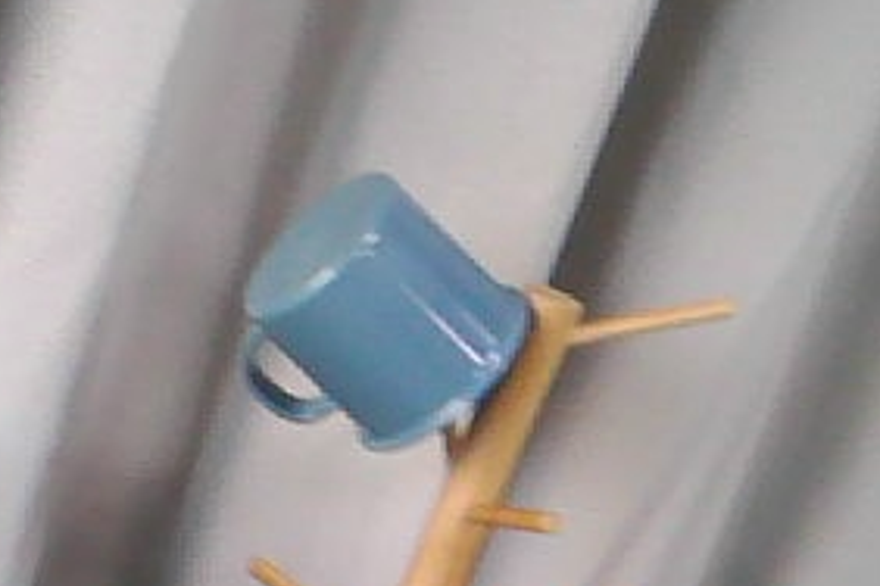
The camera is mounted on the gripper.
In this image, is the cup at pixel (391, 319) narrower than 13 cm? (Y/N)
Y.
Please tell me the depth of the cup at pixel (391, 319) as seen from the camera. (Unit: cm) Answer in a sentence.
It's 47.8 cm away.
